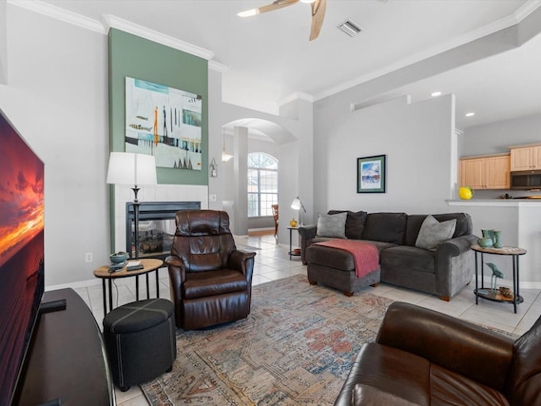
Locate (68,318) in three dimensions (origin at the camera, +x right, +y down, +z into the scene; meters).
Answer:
(-1.05, 0.60, 1.48)

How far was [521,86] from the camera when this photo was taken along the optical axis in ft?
13.4

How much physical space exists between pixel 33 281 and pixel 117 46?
3.51 m

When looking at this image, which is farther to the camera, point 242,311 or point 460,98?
point 460,98

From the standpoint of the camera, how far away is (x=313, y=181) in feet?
19.9

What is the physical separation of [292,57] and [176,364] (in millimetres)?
4268

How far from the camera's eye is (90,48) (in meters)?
3.66

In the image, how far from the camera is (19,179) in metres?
0.95

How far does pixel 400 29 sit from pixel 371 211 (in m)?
2.83

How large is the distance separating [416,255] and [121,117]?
414 centimetres

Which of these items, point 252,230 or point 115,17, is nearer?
point 115,17

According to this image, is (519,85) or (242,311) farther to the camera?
(519,85)

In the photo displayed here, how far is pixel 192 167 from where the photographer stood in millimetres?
4267

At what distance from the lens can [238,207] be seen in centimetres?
804

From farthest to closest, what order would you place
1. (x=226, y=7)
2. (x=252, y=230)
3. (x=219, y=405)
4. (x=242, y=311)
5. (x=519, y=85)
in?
(x=252, y=230)
(x=519, y=85)
(x=226, y=7)
(x=242, y=311)
(x=219, y=405)

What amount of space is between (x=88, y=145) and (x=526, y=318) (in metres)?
5.29

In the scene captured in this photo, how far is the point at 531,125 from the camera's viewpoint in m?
5.52

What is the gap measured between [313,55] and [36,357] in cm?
453

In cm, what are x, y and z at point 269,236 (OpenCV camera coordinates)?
(-1, 100, 813)

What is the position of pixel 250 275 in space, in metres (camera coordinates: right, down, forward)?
(-0.19, 0.69, 2.62)

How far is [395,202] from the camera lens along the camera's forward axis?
4.59 meters

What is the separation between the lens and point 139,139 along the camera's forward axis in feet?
12.4

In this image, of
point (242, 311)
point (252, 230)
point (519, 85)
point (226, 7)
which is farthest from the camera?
point (252, 230)
